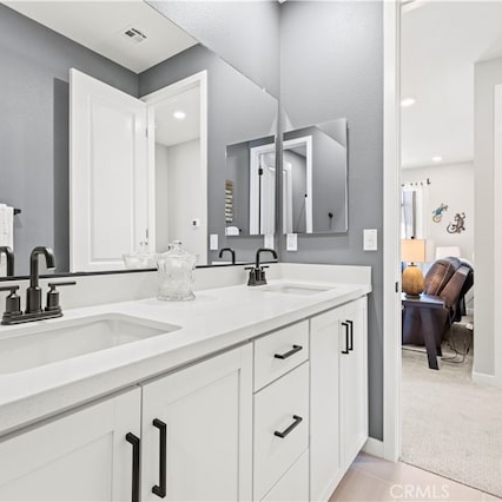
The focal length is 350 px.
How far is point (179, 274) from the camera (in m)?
1.332
